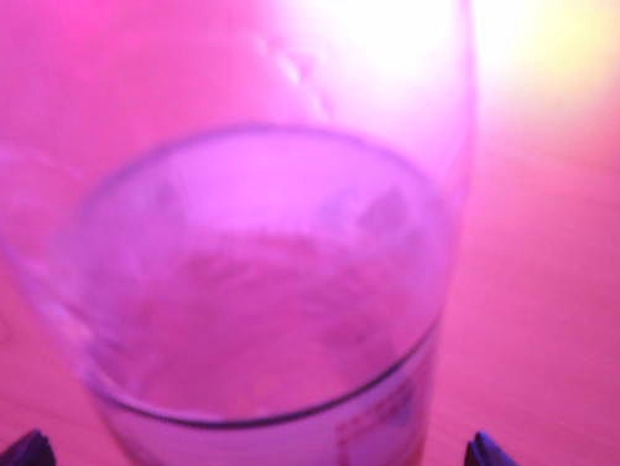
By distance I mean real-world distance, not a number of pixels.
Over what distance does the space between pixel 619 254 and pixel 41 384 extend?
253 millimetres

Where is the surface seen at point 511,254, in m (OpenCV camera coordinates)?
(0.093, 0.010, 0.259)

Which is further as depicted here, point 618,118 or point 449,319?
point 618,118

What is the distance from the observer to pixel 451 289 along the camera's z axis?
0.807 feet

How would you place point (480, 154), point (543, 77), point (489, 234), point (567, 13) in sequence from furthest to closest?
1. point (567, 13)
2. point (543, 77)
3. point (480, 154)
4. point (489, 234)

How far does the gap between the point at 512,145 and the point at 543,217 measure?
0.06 m

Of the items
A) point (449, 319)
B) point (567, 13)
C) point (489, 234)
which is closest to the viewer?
point (449, 319)

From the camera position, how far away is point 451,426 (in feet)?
0.66

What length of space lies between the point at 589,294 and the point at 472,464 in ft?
0.55

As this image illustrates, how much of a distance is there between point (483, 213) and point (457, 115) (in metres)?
0.09

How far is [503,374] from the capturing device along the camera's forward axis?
0.21 m

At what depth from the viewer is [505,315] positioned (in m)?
0.23

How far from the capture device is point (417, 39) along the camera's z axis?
1.375 feet

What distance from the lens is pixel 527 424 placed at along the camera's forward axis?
19.9cm

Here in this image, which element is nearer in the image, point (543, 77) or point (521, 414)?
point (521, 414)

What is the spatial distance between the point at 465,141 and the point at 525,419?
0.561 ft

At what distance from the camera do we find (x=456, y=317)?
0.770 ft

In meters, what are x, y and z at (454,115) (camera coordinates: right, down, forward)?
(0.088, -0.071, 0.341)

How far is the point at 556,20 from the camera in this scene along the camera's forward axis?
430mm

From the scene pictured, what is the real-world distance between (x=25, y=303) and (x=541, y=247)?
0.776 ft

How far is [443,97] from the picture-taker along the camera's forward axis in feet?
1.17

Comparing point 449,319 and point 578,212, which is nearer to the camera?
point 449,319

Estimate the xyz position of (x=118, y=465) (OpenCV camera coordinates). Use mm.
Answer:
(-67, 81, 197)
